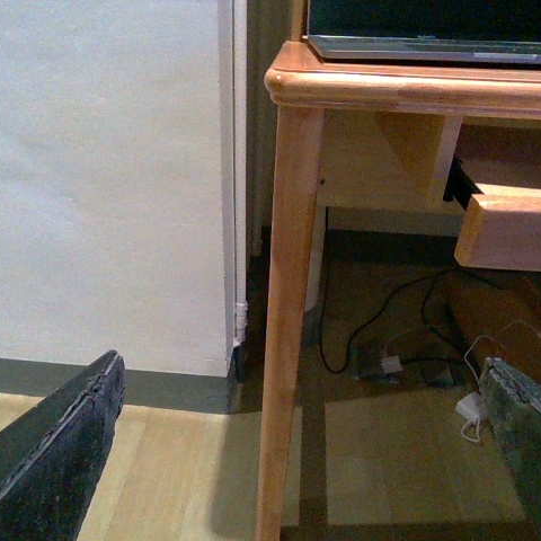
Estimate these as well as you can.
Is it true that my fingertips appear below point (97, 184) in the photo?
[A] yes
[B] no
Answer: A
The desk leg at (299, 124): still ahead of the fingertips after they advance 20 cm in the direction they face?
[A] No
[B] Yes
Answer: B
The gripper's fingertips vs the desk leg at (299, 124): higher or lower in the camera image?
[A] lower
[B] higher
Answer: A
